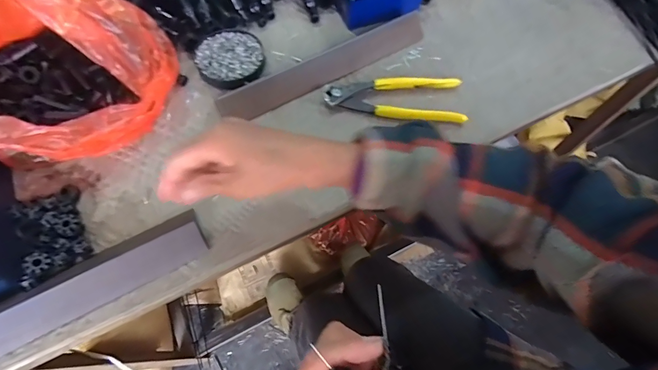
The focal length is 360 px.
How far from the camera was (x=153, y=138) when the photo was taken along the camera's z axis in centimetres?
40.9

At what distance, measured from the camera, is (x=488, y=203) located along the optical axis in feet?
0.929

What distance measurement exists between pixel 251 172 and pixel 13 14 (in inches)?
12.18

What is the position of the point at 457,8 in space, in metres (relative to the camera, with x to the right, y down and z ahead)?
(0.186, -0.255, 0.522)

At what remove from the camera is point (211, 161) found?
0.272 meters

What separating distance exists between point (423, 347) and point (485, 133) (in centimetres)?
31.4

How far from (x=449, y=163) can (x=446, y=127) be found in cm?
16.7

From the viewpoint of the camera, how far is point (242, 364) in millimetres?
1046

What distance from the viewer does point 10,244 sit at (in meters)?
0.329

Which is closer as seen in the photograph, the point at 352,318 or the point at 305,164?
the point at 305,164

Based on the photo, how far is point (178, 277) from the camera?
343 mm

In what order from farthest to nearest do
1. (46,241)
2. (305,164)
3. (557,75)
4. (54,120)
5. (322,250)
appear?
(322,250), (557,75), (54,120), (46,241), (305,164)

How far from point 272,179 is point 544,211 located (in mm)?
208

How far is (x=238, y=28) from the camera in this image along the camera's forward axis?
482 millimetres

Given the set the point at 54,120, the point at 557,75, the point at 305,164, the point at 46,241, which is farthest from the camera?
the point at 557,75

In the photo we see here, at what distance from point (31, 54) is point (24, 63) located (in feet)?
0.043

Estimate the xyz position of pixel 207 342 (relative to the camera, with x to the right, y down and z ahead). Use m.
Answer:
(-0.312, 0.406, 0.930)

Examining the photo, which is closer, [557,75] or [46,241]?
[46,241]

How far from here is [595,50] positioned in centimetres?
48.1

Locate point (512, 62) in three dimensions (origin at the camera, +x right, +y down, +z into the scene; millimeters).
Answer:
(240, -161, 473)

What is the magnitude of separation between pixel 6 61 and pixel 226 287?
764mm

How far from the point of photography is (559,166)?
279mm
